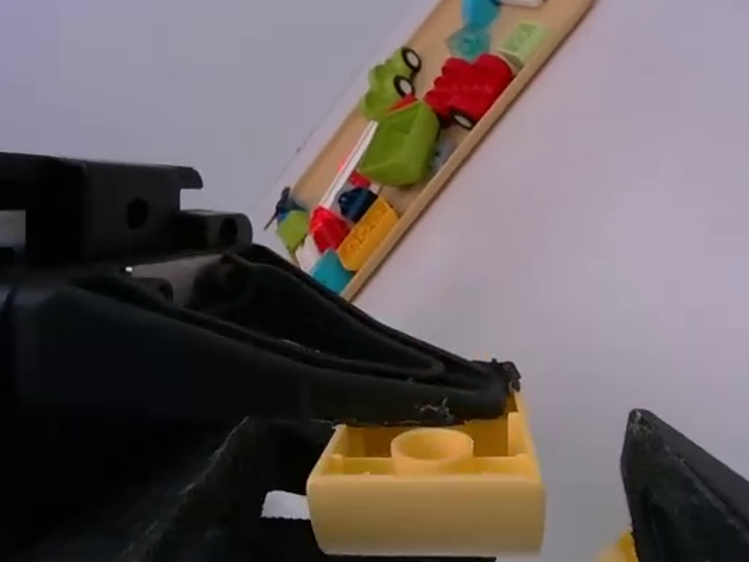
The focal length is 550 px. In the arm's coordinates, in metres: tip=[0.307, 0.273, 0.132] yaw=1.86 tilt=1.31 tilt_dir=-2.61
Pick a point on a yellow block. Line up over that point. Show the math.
Yellow block: pixel (427, 513)
Spot straight below the gripper: (443, 443)
Error right in the picture ≈ 0.009 m (as if seen from straight overhead; perspective puts the point's pixel left of the landing spot)
Error up in the picture ≈ -0.017 m
Picture right, in the arm's axes = (cos(yaw), sin(yaw)) = (cos(1.86), sin(1.86)) = (-0.285, 0.958)
Picture up, in the arm's axes = (-sin(yaw), cos(yaw)) = (-0.958, -0.285)
Move = error right × picture right + error up × picture up = 0.009 × (-0.285, 0.958) + (-0.017) × (-0.958, -0.285) = (0.014, 0.013) m
New position = tip + move = (0.307, 0.273) + (0.014, 0.013) = (0.321, 0.286) m
Length of the move = √(0.014² + 0.013²) = 0.019 m
Lined up before the move (within 0.02 m)? 0.019 < 0.02, so yes
